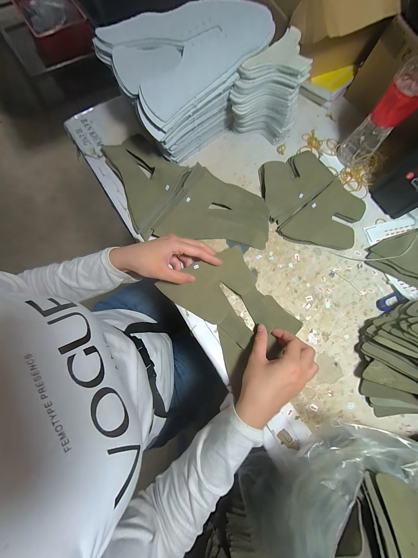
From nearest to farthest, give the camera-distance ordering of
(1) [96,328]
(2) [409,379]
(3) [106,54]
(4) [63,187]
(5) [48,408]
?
(5) [48,408]
(1) [96,328]
(2) [409,379]
(3) [106,54]
(4) [63,187]

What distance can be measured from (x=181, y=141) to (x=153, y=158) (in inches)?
2.56

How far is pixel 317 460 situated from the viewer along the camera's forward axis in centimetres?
21.7

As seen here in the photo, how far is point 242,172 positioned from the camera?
15.42 inches

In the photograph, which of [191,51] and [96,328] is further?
[191,51]

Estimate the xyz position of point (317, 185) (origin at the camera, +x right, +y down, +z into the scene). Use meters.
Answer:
(0.202, -0.173, 0.369)

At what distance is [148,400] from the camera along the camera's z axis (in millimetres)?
310

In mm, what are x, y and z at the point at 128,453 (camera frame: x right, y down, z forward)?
(-72, 157, 179)

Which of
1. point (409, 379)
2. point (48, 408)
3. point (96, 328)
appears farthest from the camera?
point (409, 379)

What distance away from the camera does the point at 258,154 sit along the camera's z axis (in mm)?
401

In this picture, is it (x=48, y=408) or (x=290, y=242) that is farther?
(x=290, y=242)

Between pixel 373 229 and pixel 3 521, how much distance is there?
0.54 m

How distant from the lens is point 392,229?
0.36 meters

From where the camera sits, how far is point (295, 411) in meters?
0.29

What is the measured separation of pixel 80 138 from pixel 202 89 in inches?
10.76

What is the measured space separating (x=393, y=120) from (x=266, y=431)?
20.05 inches

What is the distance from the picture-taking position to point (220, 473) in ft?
0.78

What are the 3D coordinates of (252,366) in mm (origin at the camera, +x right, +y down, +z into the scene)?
(57, 113, 258)

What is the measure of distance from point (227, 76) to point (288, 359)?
42.1 cm

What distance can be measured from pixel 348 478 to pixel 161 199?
43.3 centimetres

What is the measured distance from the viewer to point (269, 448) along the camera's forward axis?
0.895 ft

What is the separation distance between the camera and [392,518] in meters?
0.18

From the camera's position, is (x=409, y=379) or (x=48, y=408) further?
(x=409, y=379)
